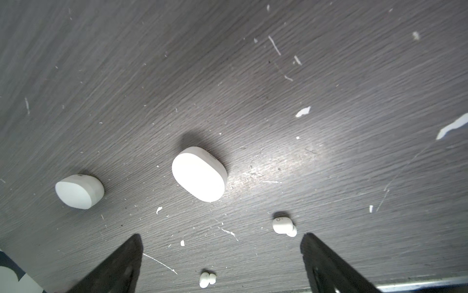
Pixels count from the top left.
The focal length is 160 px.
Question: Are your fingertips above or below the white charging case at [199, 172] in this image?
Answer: below

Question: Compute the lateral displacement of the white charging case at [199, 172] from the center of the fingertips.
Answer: 22 mm to the left

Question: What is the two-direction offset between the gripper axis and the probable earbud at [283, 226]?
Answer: 67 mm to the right, then 62 mm down

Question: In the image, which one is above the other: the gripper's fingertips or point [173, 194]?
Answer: point [173, 194]

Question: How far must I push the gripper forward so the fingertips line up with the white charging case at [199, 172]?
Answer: 72 mm

